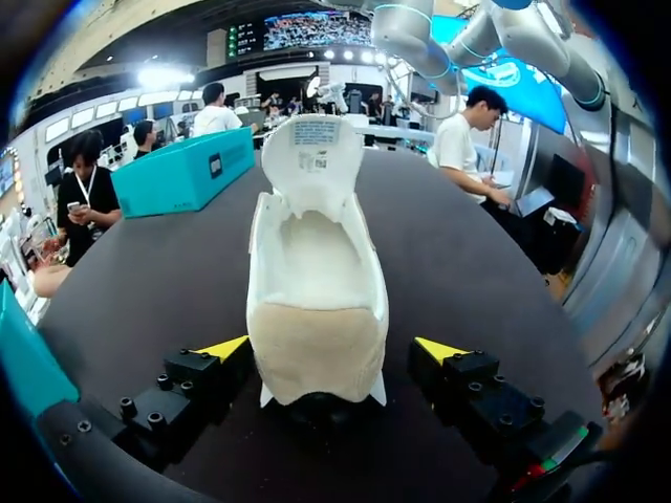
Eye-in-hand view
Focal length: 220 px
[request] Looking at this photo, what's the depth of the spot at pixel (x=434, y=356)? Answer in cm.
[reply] 7.7 centimetres.
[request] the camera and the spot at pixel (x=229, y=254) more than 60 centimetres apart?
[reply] no
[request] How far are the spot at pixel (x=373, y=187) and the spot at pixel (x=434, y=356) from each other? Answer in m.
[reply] It's about 0.469 metres.
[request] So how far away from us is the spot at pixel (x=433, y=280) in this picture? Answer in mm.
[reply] 253 millimetres or so.
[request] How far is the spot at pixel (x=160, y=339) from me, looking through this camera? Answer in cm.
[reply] 17.1 centimetres from the camera.
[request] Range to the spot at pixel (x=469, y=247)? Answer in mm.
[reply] 310 millimetres.
